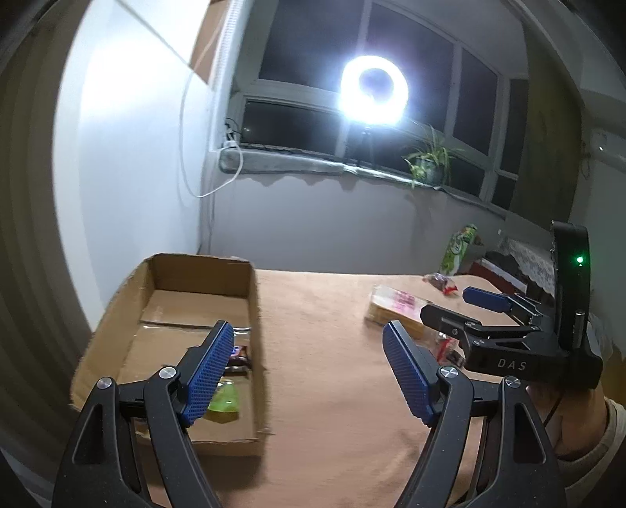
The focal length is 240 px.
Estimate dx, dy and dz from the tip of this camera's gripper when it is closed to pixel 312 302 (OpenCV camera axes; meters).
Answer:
(0.008, 0.033, 0.256)

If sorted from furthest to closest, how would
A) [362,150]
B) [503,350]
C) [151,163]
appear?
[362,150] > [151,163] > [503,350]

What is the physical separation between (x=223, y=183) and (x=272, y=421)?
71.2 centimetres

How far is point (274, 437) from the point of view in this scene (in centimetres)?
17.8

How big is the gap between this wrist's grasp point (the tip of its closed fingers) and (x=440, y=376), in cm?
7.8

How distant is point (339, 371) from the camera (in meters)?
0.27

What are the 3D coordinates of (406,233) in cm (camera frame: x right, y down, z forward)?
(42.6, -11.6, 97.0)

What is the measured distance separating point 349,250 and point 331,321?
2.005 feet

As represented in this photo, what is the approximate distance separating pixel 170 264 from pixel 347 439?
0.32m

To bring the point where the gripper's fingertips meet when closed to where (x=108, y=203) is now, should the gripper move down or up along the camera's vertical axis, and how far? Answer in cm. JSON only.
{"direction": "up", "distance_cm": 9.7}

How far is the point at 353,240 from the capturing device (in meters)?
0.92

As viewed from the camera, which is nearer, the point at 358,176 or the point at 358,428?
the point at 358,428

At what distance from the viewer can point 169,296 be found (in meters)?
0.32

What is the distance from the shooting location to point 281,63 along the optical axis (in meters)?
1.13

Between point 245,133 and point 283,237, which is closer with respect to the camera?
point 283,237

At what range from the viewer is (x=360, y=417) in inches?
8.26

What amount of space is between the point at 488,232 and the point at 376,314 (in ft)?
3.92

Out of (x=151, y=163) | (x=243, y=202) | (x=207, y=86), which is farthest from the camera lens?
(x=243, y=202)

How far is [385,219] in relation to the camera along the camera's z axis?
0.92 metres

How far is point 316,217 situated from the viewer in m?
0.85

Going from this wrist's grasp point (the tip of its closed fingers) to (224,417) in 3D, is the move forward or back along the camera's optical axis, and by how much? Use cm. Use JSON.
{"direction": "forward", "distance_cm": 5.1}

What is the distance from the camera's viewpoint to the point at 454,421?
0.158ft

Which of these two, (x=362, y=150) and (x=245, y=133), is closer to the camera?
(x=362, y=150)

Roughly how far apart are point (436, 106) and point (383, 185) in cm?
129.4

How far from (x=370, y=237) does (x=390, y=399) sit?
0.76 meters

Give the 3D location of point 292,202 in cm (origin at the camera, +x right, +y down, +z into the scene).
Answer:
(-5.3, -20.0, 81.3)

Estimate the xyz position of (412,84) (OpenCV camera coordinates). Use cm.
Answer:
(77.4, -130.0, 130.5)
